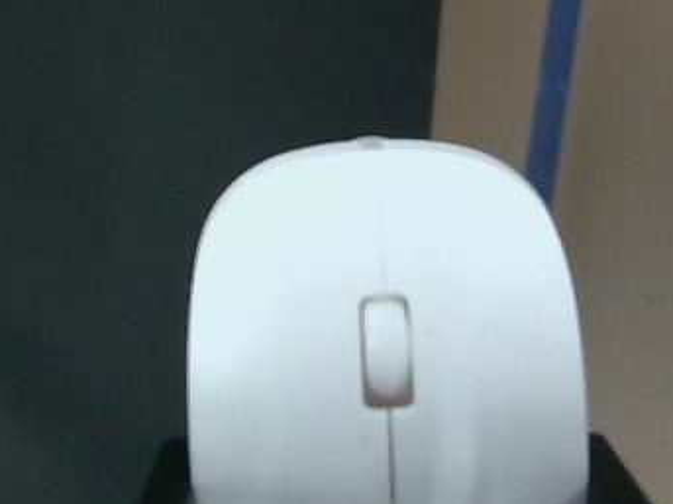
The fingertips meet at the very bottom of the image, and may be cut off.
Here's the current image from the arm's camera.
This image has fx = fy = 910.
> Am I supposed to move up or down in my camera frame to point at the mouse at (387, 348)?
Move the hand up.
